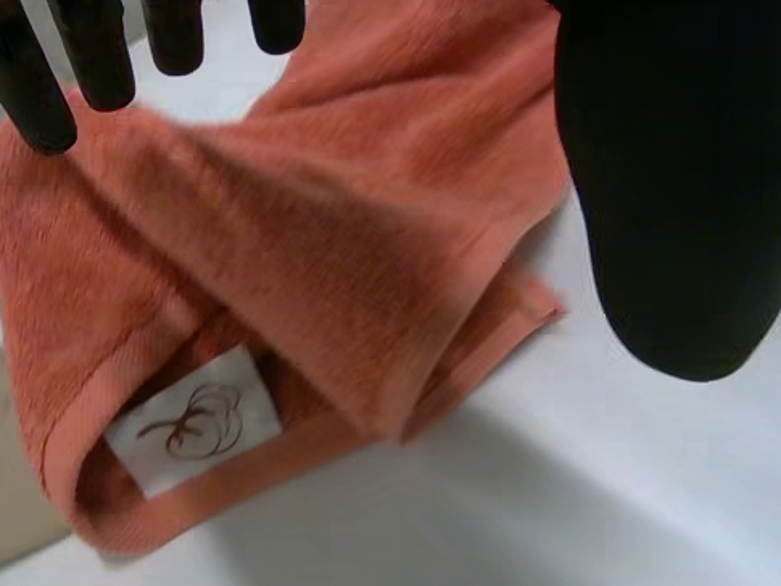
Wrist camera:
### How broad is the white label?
30 mm.

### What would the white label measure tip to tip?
53 mm.

